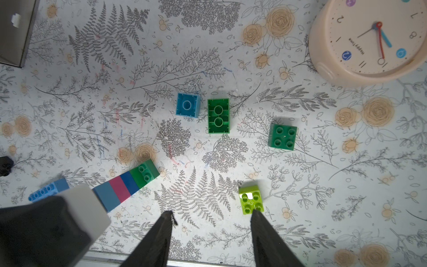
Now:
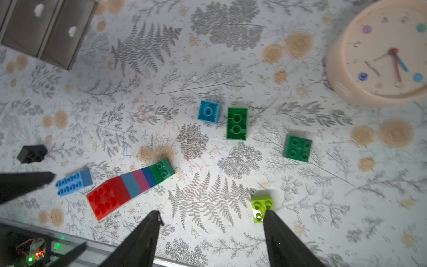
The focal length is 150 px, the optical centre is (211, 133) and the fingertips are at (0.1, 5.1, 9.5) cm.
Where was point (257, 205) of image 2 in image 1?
[245, 198]
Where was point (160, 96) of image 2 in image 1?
[133, 91]
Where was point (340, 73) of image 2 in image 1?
[323, 53]
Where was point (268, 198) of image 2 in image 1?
[256, 189]
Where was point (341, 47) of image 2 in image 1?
[325, 23]
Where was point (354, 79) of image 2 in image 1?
[337, 58]
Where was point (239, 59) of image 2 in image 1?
[216, 42]
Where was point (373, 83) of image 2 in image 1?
[357, 62]
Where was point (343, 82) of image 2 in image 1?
[327, 63]
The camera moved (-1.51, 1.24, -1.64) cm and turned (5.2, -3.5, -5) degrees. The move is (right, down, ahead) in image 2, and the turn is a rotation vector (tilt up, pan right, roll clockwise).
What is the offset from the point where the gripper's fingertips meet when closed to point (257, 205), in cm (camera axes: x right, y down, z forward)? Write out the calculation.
Same point in image 1: (245, 198)
Lens distortion: small
Without the rotation = (245, 198) rotated by (-5.2, 3.5, 5) degrees = (250, 219)
Disparity in y = 219 - 205 = 14 px
Pixels from centre = 219 - 133 = 86 px
Depth = (focal length * move down - pixels from centre * move ahead) / disparity = (150 * 1.24 - 86 * (-1.64)) / 14 = (186 - (-141.04)) / 14 = 327.04 / 14 = 23.4 cm
Right of the camera ≈ 7.2 cm
Down from the camera ≈ 10.5 cm
From the fingertips = (right, down, depth) - fingertips = (7.2, 10.5, 23.4) - (0.1, 5.1, 9.5) = (7.1, 5.4, 13.9) cm
Is that point where the fingertips would close? no
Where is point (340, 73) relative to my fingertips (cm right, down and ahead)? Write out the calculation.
Same point in image 1: (323, 53)
Lens distortion: small
Without the rotation = (323, 53) rotated by (-5.2, 3.5, 5) degrees = (339, 77)
Disparity in y = 77 - 73 = 4 px, too small to triangulate
Depth ≈ 20.1 cm
Right of the camera ≈ 17.4 cm
Down from the camera ≈ -7.5 cm
From the fingertips = (right, down, depth) - fingertips = (17.4, -7.5, 20.1) - (0.1, 5.1, 9.5) = (17.3, -12.6, 10.6) cm
Is that point where the fingertips would close? no
